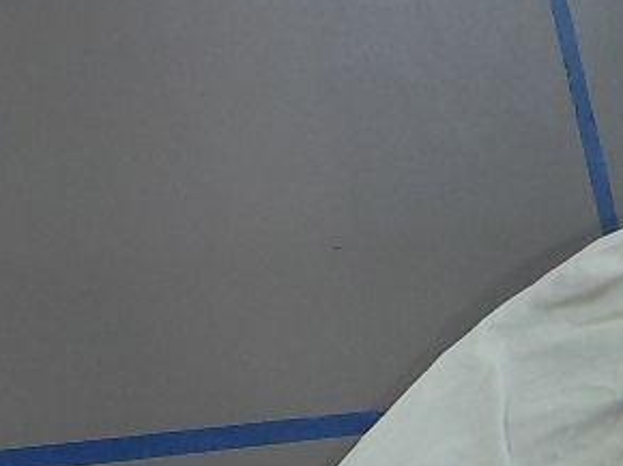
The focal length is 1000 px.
Is the point at (439, 106) in excess of 30 cm from the lens?
Answer:
Yes
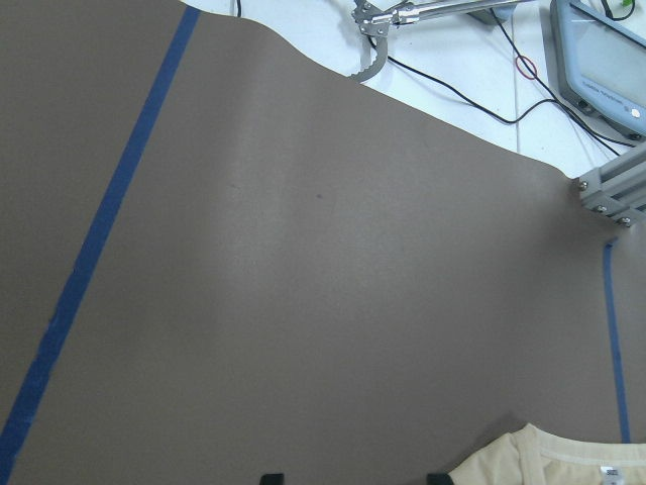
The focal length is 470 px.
Is the point at (271, 63) in excess of 20 cm from the lens?
Answer:
Yes
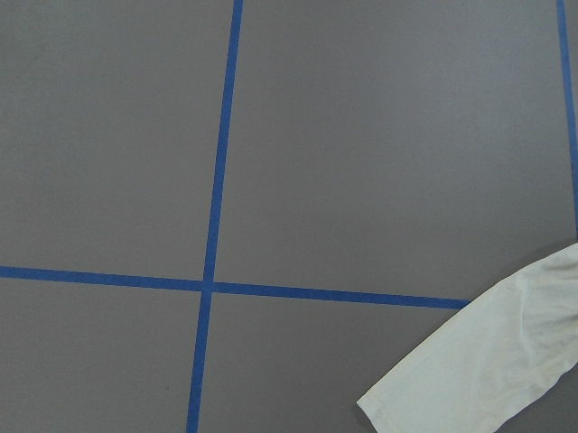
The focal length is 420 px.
Is the point at (141, 383) in excess of 50 cm from the lens?
Answer:
No
